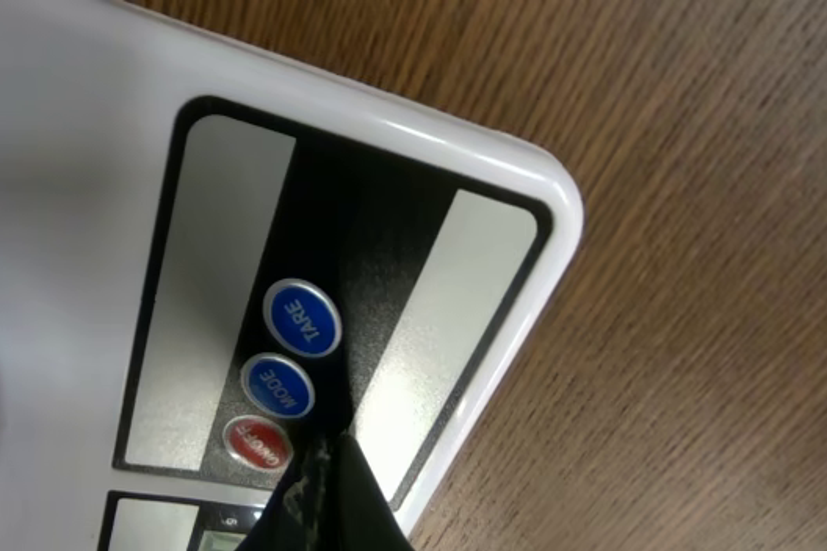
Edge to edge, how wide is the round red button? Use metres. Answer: approximately 0.013 m
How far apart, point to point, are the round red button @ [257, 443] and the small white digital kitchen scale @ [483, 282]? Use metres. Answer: approximately 0.049 m
